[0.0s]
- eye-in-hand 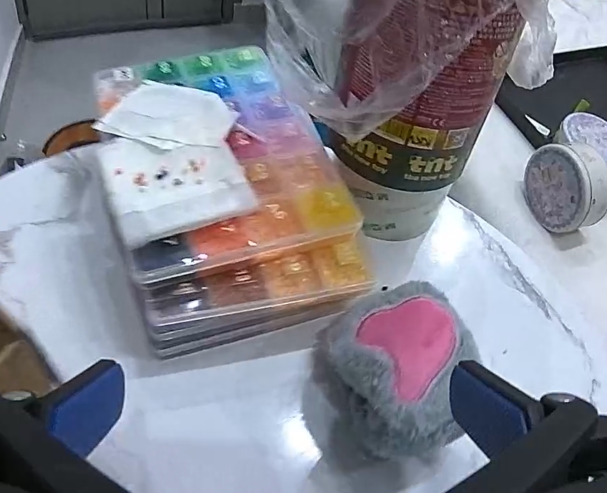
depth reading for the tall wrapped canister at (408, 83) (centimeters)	23.4
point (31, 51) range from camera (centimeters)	155.7
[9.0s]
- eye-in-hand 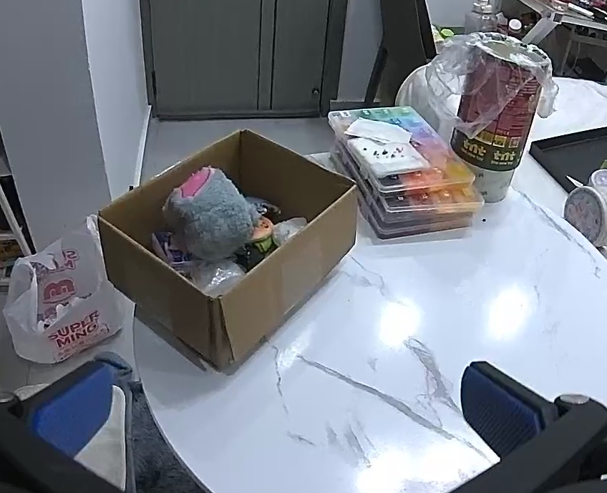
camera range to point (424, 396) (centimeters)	45.3
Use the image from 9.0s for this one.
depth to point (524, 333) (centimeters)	51.5
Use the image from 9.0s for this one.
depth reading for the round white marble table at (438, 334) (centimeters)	51.0
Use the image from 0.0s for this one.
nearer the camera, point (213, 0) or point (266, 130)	point (266, 130)
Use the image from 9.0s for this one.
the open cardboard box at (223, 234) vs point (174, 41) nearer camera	open cardboard box at (223, 234)
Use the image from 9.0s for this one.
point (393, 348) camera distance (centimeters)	49.3
